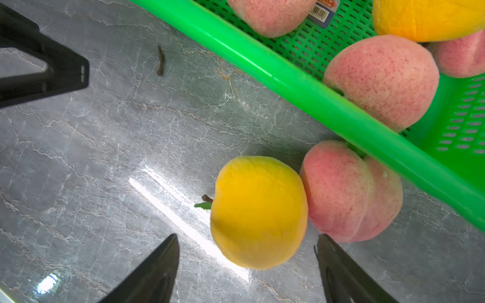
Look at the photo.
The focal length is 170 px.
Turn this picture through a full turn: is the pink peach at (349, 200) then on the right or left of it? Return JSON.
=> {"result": "right"}
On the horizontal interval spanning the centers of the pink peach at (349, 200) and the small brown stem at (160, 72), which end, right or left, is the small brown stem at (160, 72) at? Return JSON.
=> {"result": "left"}
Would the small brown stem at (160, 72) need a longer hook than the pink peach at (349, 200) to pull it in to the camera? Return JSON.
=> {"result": "yes"}
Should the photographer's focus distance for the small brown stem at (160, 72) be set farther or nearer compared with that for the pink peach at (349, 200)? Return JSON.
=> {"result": "farther"}
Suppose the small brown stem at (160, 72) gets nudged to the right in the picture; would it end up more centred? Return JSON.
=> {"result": "yes"}
